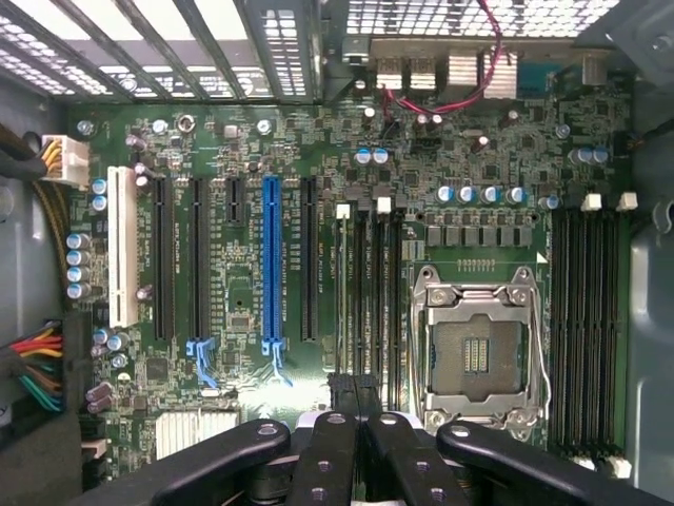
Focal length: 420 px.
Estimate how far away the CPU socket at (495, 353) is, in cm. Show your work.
Real size ≈ 7.4 cm
Edges: (413, 353), (541, 353)
Apparent size = 541 - 413 = 128 px
Depth = focal length · real size / apparent size = 420 · 7.4 / 128 = 24.3 cm
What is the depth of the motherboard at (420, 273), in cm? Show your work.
Real size ≈ 31.3 cm
Edges: (68, 289), (626, 264)
Apparent size = √((626 - 68)² + (289 - 264)²) = 559 px
Depth = focal length · real size / apparent size = 420 · 31.3 / 559 = 23.5 cm
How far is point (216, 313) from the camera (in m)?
0.23
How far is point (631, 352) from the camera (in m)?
0.24
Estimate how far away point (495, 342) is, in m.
0.23
